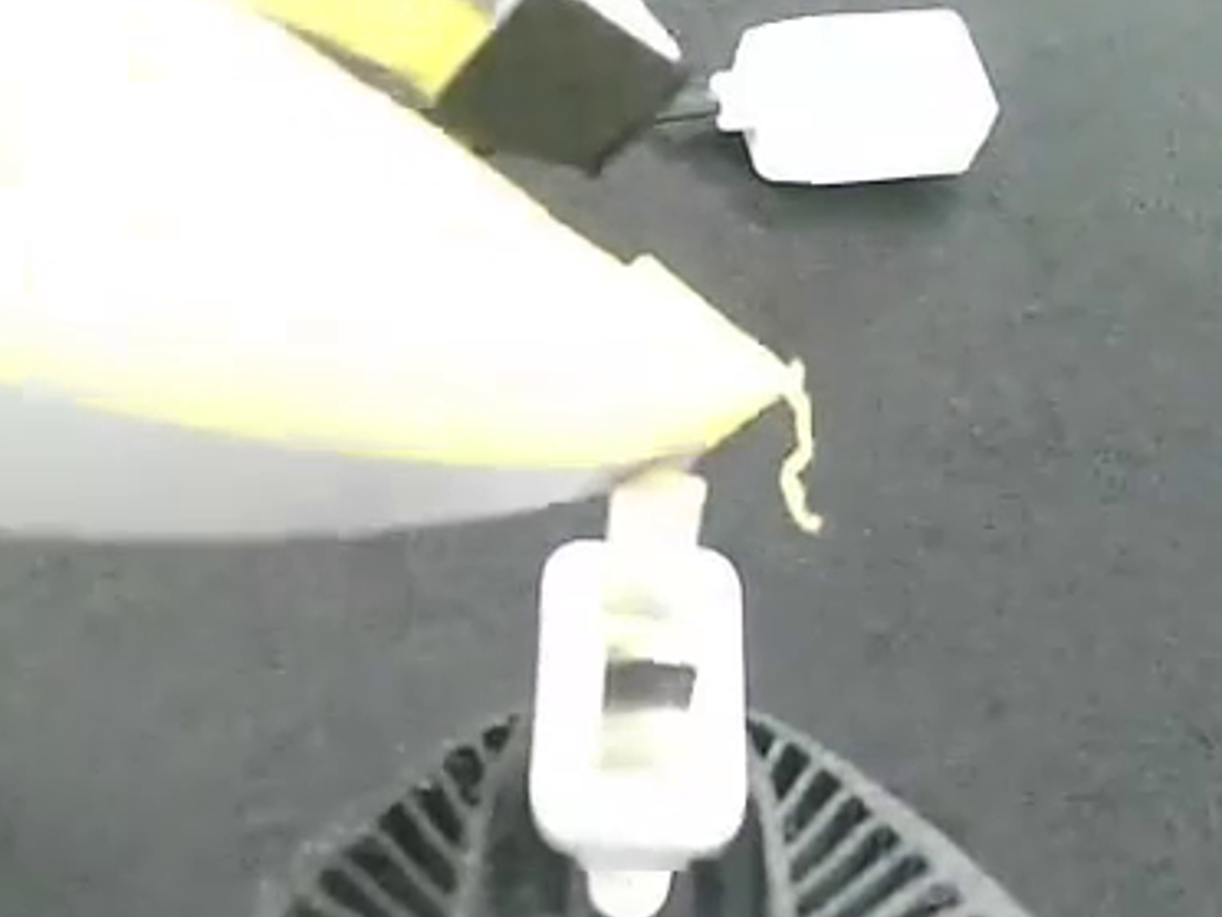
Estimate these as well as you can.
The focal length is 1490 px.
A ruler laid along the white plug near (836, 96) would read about five centimetres.
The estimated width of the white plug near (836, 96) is three centimetres.
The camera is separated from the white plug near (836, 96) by twenty-nine centimetres.
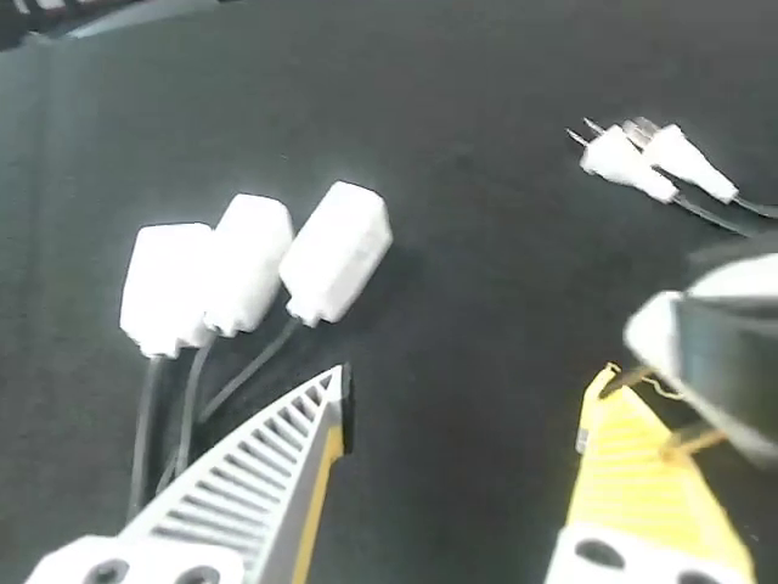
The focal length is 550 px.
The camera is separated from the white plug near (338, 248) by twenty-two centimetres.
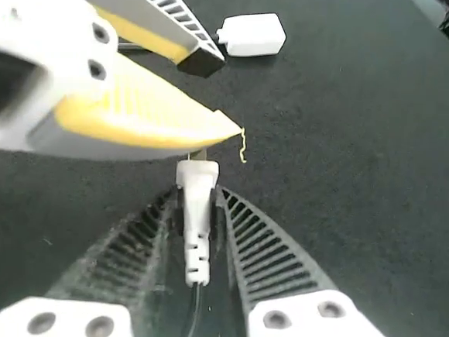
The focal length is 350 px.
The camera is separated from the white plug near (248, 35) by twenty-eight centimetres.
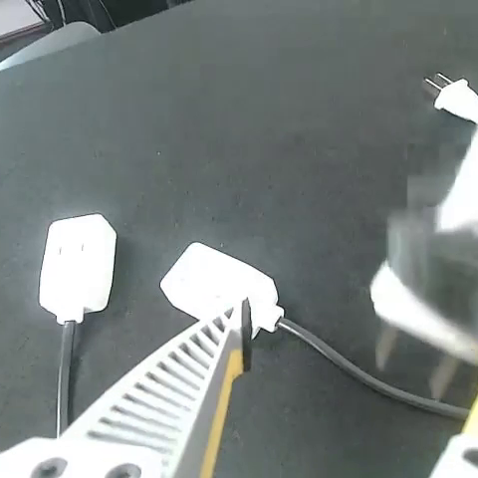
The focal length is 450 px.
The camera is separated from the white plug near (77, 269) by twenty-two centimetres.
